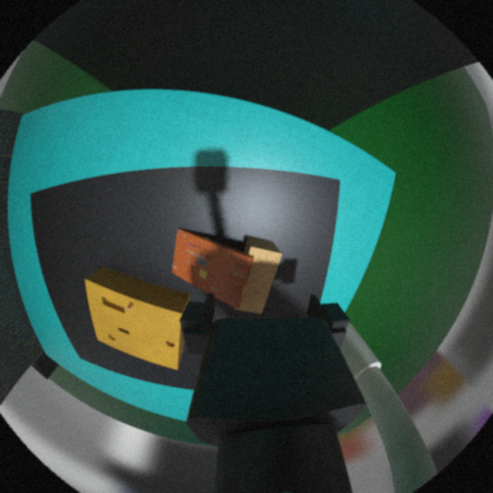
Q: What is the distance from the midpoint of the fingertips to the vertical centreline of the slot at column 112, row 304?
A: About 18.8 centimeters.
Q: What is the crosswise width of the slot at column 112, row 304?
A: About 1.4 centimeters.
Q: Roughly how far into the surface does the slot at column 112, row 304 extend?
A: About 1.0 centimeters.
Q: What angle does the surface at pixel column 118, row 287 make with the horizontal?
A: About 89 degrees.
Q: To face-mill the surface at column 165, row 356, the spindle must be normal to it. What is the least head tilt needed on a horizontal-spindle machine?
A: About 90 degrees.
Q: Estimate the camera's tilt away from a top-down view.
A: About 16 degrees.
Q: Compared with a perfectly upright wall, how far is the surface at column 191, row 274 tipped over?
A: About 61 degrees.
